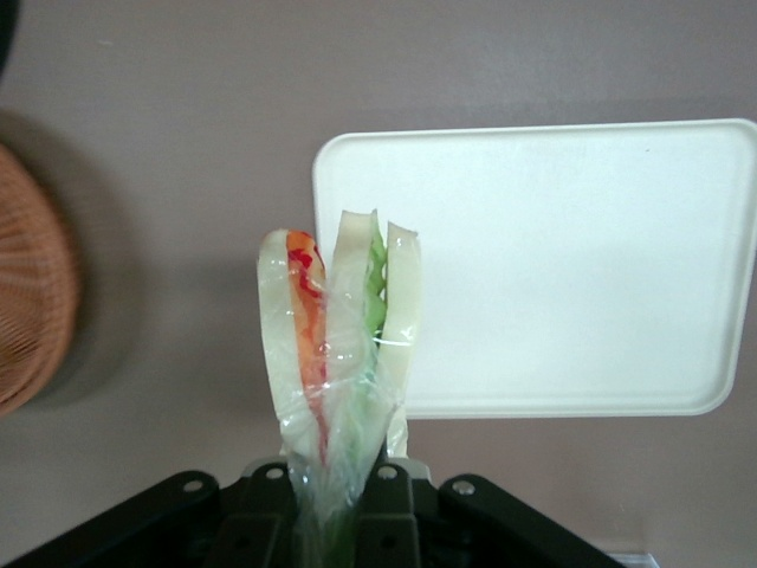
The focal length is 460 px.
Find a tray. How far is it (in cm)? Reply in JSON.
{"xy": [589, 249], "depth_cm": 40.5}
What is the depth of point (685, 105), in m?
0.37
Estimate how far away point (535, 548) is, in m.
0.09
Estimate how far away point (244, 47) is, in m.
0.38
